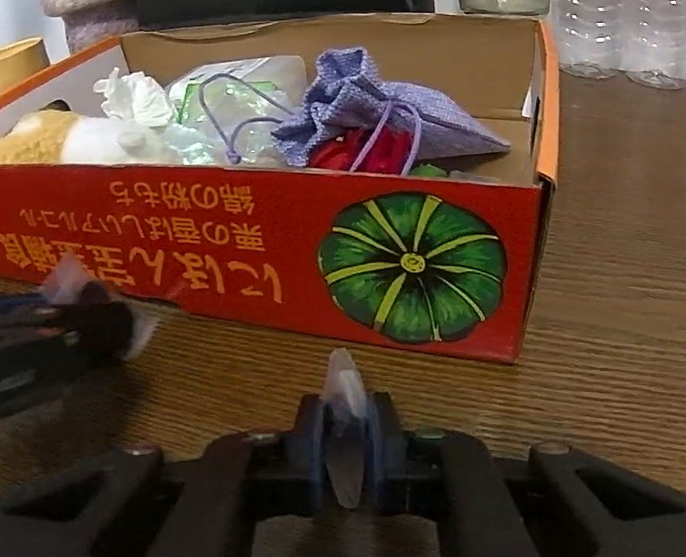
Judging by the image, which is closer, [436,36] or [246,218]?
[246,218]

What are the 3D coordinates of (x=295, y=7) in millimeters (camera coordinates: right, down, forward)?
(-38, -217, 417)

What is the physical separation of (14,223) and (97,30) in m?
0.368

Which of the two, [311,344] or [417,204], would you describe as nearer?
[417,204]

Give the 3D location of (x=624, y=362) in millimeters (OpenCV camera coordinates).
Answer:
(101, 30, 184)

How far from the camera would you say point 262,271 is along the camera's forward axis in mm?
193

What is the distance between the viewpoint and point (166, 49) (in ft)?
1.311

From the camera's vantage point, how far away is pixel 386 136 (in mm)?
221

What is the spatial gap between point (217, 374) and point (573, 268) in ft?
0.498

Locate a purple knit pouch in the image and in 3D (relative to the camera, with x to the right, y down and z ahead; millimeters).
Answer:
(366, 108), at (10, -69, 221)

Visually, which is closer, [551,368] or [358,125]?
[551,368]

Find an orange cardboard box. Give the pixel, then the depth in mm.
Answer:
[222,260], 196 mm

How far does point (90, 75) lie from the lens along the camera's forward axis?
0.382m

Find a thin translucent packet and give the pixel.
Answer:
[347, 389]

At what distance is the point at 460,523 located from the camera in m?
0.067

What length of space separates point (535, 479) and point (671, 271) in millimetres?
183

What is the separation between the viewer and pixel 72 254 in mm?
224

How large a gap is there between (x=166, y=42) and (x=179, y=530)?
1.349ft

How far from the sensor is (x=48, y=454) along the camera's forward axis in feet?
0.568

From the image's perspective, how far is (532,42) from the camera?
0.319 meters
